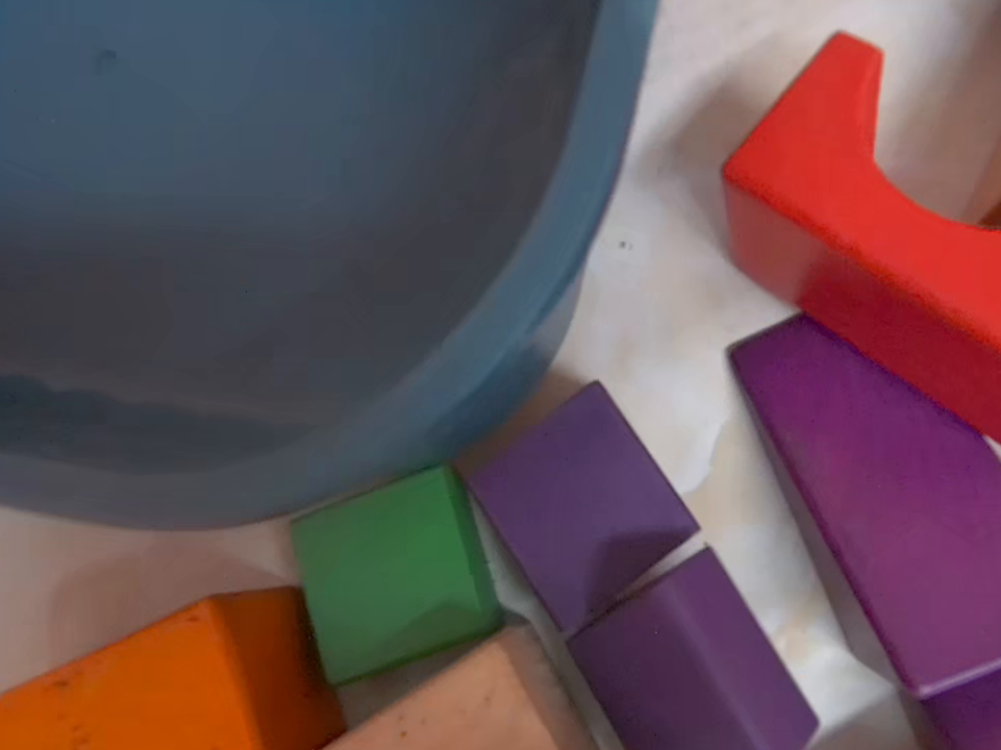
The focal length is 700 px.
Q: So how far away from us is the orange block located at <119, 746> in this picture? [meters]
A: 0.110 meters
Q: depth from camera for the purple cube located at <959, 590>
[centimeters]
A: 10.4 centimeters
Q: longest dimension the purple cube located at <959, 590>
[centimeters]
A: 5.4 centimeters
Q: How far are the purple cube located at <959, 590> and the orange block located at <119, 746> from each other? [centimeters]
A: 13.1 centimeters
